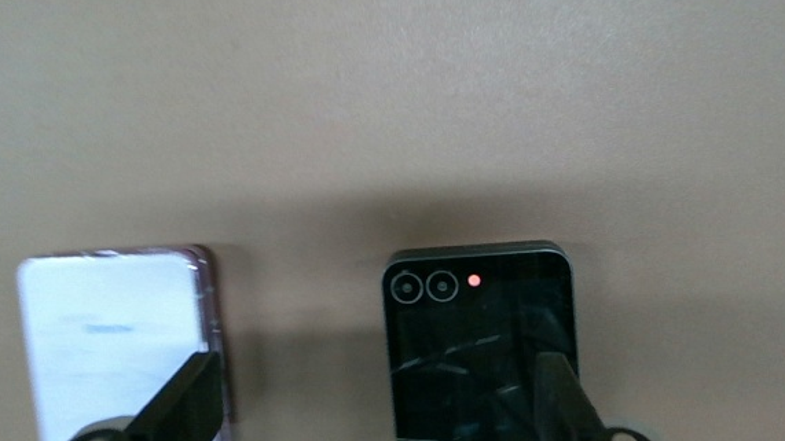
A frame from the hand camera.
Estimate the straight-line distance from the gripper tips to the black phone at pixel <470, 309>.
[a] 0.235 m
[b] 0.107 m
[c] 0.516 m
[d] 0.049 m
d
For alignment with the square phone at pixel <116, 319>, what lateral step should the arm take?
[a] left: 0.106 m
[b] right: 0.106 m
a
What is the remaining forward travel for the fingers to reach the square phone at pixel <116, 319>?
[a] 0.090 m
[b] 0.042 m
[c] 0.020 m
b
